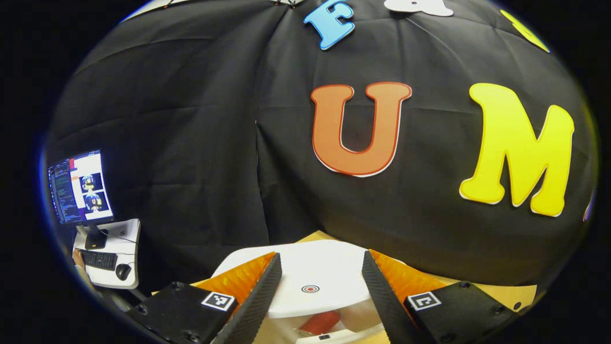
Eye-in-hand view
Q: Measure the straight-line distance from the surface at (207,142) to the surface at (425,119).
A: 72.8cm
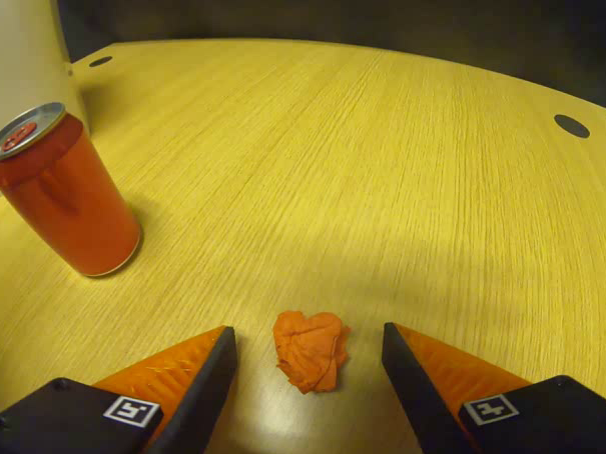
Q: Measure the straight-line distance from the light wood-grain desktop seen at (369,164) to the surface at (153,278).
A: 19.2cm
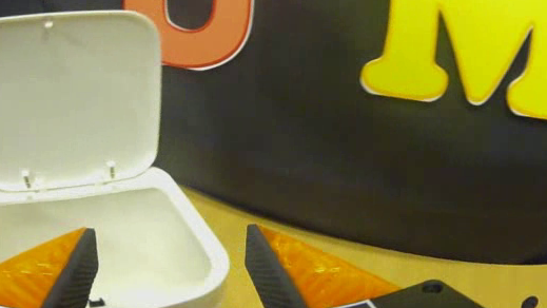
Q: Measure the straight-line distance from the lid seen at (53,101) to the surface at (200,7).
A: 35.1cm
